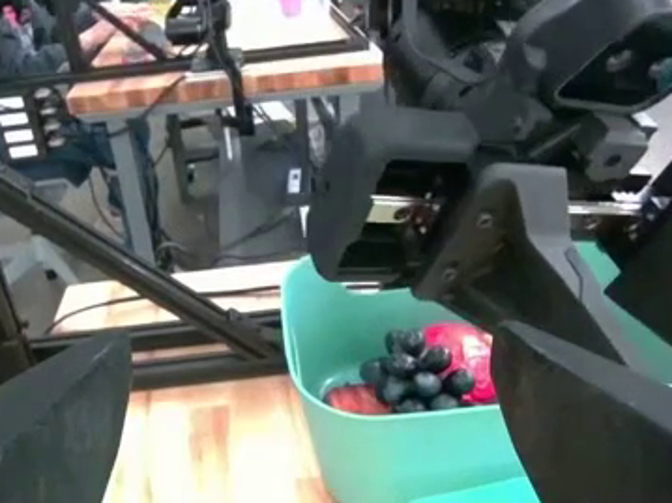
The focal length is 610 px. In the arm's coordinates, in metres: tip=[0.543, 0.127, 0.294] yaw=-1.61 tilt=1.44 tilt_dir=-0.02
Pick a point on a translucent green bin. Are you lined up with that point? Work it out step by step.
Translucent green bin: at (407, 457)
Spot straight below the gripper: below the image
Error right in the image: about 0.041 m
Error up in the image: about 0.166 m
Image right, in the arm's axes = (cos(yaw), sin(yaw)) = (cos(-1.61), sin(-1.61)) = (-0.039, -0.999)
Image up, in the arm's axes = (-sin(yaw), cos(yaw)) = (0.999, -0.039)
Move = error right * image right + error up * image up = 0.041 * (-0.039, -0.999) + 0.166 * (0.999, -0.039) = (0.164, -0.047) m
Goal = tip + move = (0.543, 0.127) + (0.164, -0.047) = (0.707, 0.080) m
Length of the move = sqrt(0.164^2 + (-0.047)^2) = 0.171 m
Lined up (within 0.02 m)? 0.171 >= 0.02, so no
